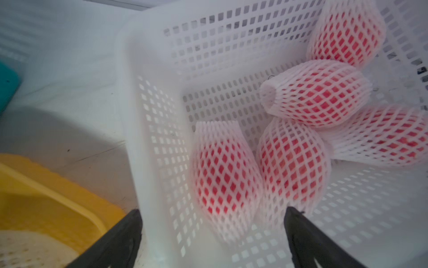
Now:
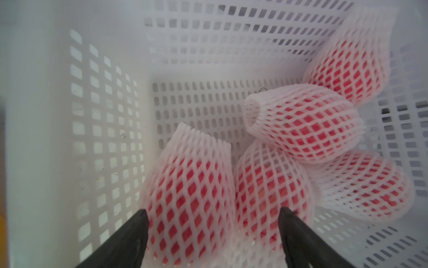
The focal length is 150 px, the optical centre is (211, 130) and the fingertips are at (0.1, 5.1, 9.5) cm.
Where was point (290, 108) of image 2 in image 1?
[301, 84]
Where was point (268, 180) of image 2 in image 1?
[287, 152]
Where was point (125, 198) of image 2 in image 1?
[184, 183]
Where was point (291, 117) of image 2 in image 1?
[304, 90]
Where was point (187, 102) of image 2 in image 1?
[210, 104]
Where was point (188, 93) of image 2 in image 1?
[209, 96]
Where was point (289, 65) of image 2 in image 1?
[289, 50]
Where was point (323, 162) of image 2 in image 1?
[340, 123]
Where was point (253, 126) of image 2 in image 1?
[272, 107]
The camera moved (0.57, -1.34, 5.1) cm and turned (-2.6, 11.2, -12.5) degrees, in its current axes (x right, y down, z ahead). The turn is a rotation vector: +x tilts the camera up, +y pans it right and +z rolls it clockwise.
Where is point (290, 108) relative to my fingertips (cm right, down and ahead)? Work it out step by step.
In image 1: (301, 84)
Lens distortion: small
Corrected for the turn = (301, 84) rotated by (2.6, -11.2, 12.5) degrees = (273, 97)
Shift in x = 273 - 290 = -17 px
Pixels from centre = 273 - 211 = 62 px
Depth = (focal length * move right - pixels from centre * move ahead) / shift = (150 * 0.57 - 62 * 5.1) / (-17) = (85.5 - 316.2) / (-17) = -230.7 / (-17) = 13.6 cm
Right of the camera = (x - centre x) * depth / focal length = (290 - 211) * 13.6 / 150 = 7.2 cm
Down from the camera = (y - centre y) * depth / focal length = (108 - 130) * 13.6 / 150 = -2.0 cm
Offset = (right, down, depth) - fingertips = (7.2, -2.0, 13.6) - (0.1, 5.1, 9.5) = (7.1, -7.1, 4.1) cm
Between the fingers? no
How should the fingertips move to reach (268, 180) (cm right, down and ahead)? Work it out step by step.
In image 1: (287, 152)
Lens distortion: small
Corrected for the turn = (287, 152) rotated by (2.6, -11.2, 12.5) degrees = (248, 155)
Shift in y = 155 - 180 = -25 px
Pixels from centre = 155 - 130 = 25 px
Depth = (focal length * move down - pixels from centre * move ahead) / shift = (150 * (-1.34) - 25 * 5.1) / (-25) = (-201 - 127.5) / (-25) = -328.5 / (-25) = 13.1 cm
Right of the camera: about 5.0 cm
Down from the camera: about 4.0 cm
Offset = (right, down, depth) - fingertips = (5.0, 4.0, 13.1) - (0.1, 5.1, 9.5) = (4.9, -1.1, 3.6) cm
Between the fingers? no
